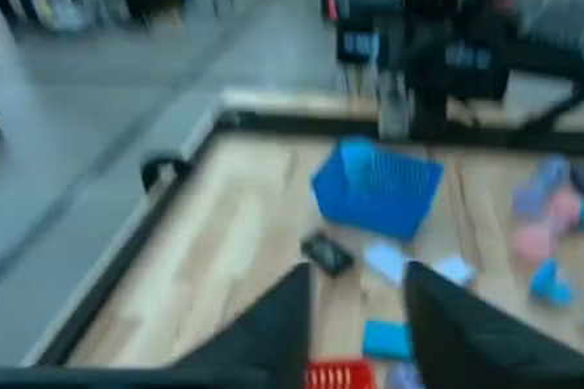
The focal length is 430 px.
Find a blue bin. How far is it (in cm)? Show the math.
Pixel: (384, 206)
Opposite edges: (316, 173), (430, 204)
Span in pixels = sqrt((430 - 316)**2 + (204 - 173)**2) = 118 px
True span ~ 15.2 cm
Distance = focal length * true span / span in pixels = 430 * 15.2 / 118 = 55.4 cm
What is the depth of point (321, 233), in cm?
53.1
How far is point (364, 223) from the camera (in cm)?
55.3
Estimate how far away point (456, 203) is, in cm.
60.0
